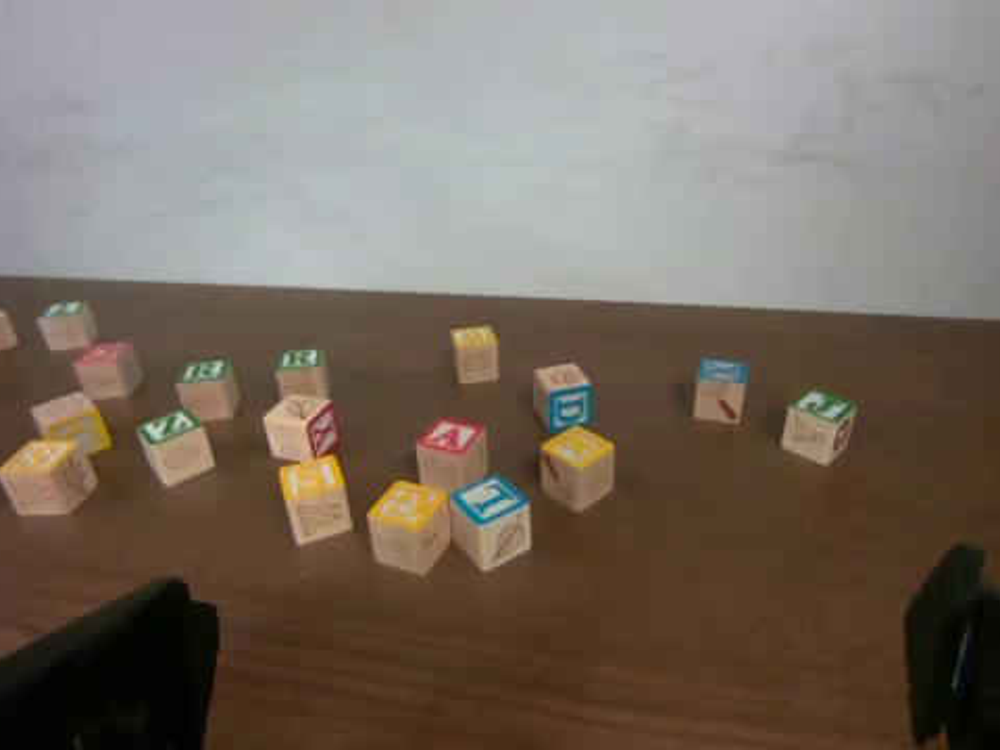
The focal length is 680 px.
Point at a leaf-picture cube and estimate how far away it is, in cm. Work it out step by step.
Position in the image: (48, 480)
Opposite edges: (31, 442), (66, 513)
Size in the image = sqrt((66 - 31)**2 + (513 - 442)**2) = 79 px
True size ~ 4.7 cm
Depth = focal length * true size / size in the image = 680 * 4.7 / 79 = 40.5 cm
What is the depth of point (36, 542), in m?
0.364
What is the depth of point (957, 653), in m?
0.083
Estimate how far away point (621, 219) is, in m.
0.601
